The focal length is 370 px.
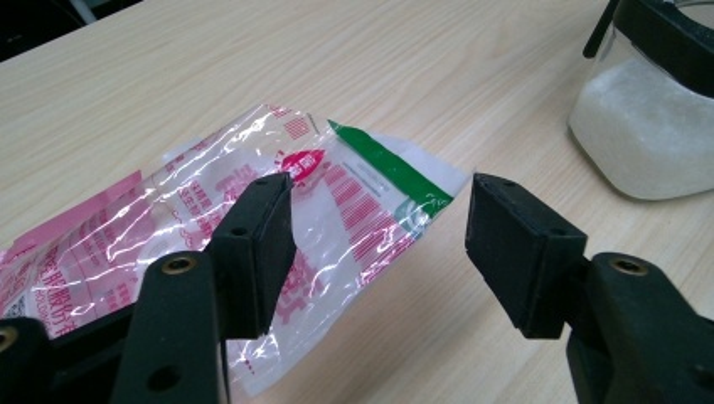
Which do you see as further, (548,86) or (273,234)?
(548,86)

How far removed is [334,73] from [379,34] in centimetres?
6.1

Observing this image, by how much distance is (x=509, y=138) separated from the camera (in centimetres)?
22.2

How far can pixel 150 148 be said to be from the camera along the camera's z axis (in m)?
0.254

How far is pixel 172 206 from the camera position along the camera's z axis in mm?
169

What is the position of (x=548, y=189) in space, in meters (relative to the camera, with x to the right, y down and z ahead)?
(0.104, -0.007, 0.198)

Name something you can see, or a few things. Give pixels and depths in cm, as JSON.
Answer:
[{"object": "bag", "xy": [206, 202], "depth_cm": 17.0}]

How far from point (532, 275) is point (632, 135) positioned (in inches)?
5.48

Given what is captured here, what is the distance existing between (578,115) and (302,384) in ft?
0.648

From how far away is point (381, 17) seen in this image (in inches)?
12.71

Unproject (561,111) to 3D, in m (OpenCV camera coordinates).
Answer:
(0.130, -0.057, 0.231)

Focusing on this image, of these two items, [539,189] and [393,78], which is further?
[393,78]

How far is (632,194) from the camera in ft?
0.598

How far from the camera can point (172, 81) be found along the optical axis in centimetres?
30.0

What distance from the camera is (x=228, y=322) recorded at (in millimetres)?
80

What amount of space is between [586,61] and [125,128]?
1.110ft

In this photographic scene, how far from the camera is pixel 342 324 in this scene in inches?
6.61
